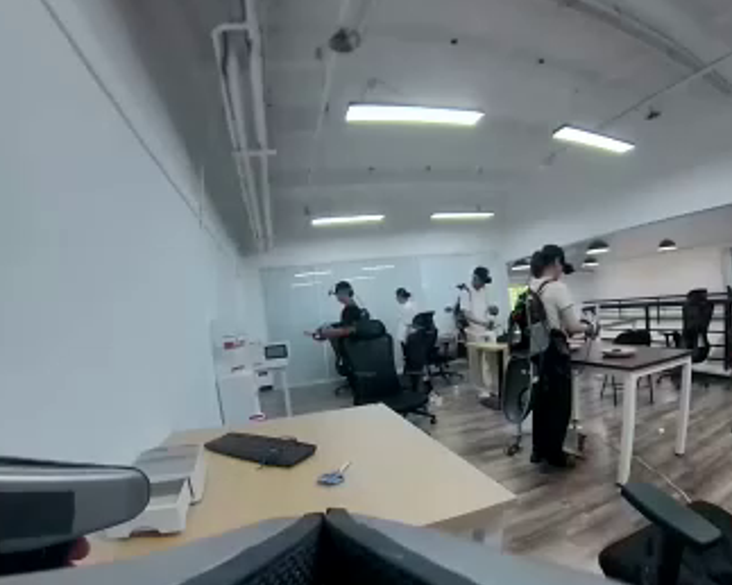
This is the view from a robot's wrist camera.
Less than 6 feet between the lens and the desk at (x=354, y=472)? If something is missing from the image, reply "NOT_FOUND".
yes
